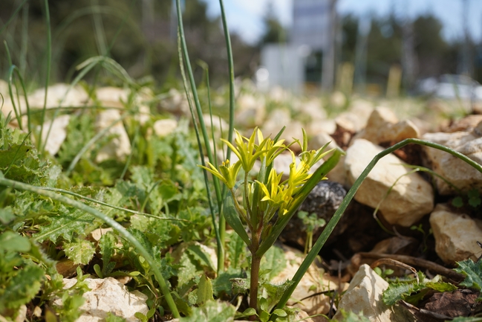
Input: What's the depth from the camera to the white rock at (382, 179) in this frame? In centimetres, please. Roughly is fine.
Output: About 30 centimetres.
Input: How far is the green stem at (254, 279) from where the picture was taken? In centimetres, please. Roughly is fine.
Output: The green stem at (254, 279) sits about 23 centimetres away.
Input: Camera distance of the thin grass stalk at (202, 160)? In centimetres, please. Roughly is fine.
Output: About 26 centimetres from the camera.
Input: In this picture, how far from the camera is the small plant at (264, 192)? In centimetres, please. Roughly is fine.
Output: Around 21 centimetres.
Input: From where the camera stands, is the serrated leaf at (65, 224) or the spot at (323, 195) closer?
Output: Pretty sure it's the serrated leaf at (65, 224).
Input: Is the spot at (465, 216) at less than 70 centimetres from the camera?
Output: yep
